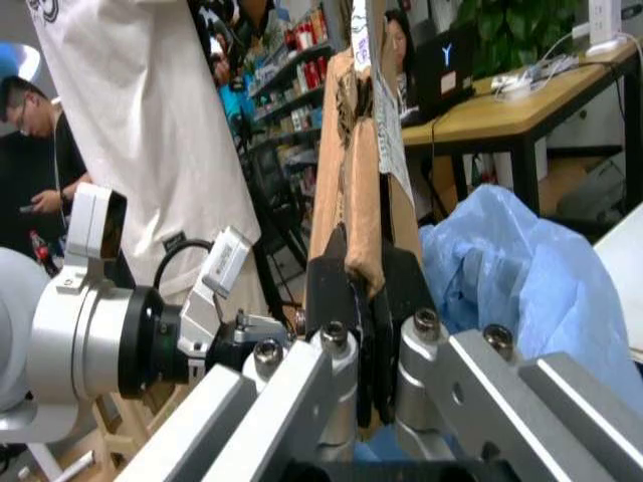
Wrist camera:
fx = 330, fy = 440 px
Input: What distance is point (142, 60) from the camera at?
Output: 63.3 centimetres
Input: What distance separates point (262, 84) from the camera?
Output: 365.0 centimetres
Input: Let me know how far beyond the strip seen at (360, 152) point (606, 198) sits along the viewing direction.
Output: 158.4 centimetres
Input: Say the depth of point (262, 92).
Output: 378.9 centimetres
Input: Which is farther out, point (169, 204) or point (541, 153)?
Output: point (541, 153)
Input: distance from camera to point (148, 83)?
Output: 64.4 centimetres
Input: Report the point-to-point distance between point (262, 92) and the strip seen at (360, 152).
Output: 394.3 centimetres
